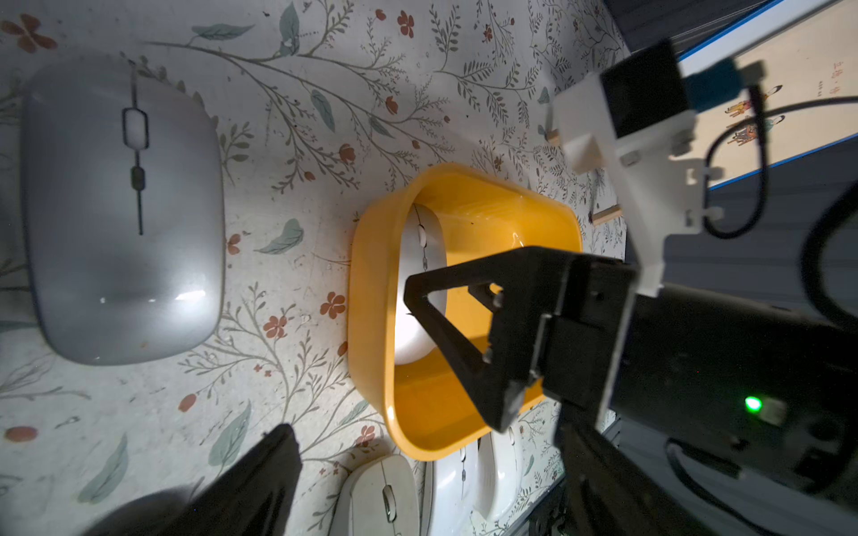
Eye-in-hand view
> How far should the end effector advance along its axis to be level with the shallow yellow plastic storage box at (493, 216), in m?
0.213
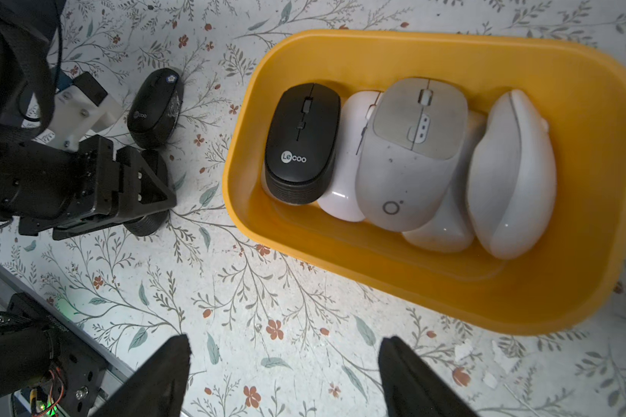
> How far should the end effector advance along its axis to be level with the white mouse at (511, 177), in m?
0.088
